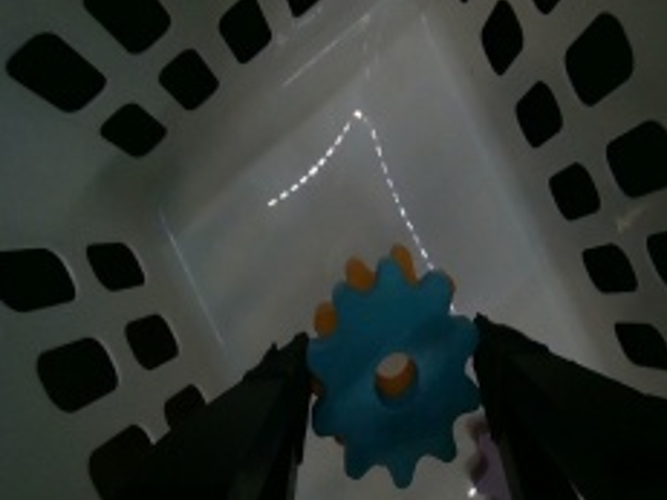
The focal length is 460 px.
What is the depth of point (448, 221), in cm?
20.4
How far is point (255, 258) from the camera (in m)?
0.206
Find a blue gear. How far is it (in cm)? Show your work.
Pixel: (402, 316)
Edge pixels: (319, 376), (463, 369)
Span in pixels = √((463 − 319)² + (376 − 369)²) = 144 px
Physical span ≈ 4.0 cm
Distance = focal length × physical span / span in pixels = 460 × 4.0 / 144 = 12.8 cm
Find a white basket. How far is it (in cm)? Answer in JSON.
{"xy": [397, 102], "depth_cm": 20.4}
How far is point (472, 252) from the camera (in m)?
0.204
